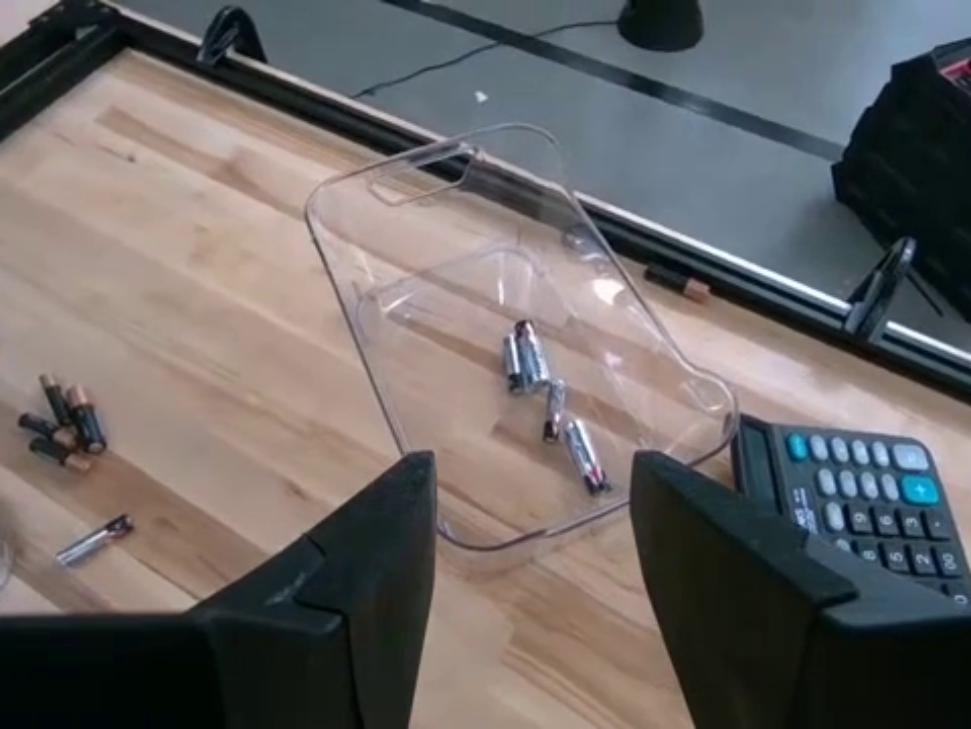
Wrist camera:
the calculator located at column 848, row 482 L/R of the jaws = right
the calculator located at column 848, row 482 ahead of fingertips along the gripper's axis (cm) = 26
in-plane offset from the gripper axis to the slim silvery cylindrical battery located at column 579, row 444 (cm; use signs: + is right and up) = (6, -15)
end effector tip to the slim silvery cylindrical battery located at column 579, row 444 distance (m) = 0.34
